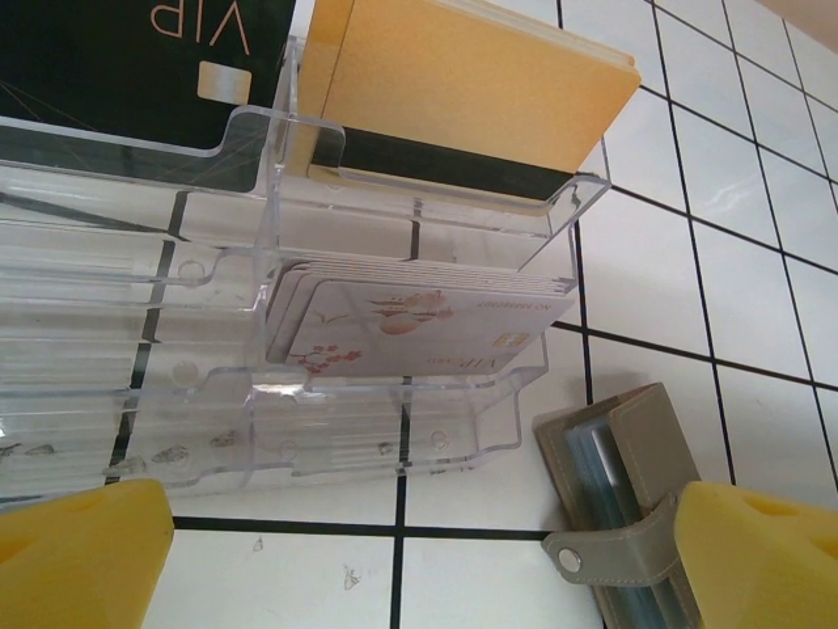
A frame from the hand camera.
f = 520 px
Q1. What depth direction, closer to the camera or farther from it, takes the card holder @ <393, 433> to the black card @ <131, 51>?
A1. closer

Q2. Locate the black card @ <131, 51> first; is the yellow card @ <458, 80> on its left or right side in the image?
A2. right

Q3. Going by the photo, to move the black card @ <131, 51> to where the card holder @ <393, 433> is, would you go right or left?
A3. right

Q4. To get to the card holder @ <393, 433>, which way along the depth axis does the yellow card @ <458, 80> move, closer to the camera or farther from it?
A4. farther

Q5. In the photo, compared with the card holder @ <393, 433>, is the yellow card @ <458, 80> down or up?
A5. up

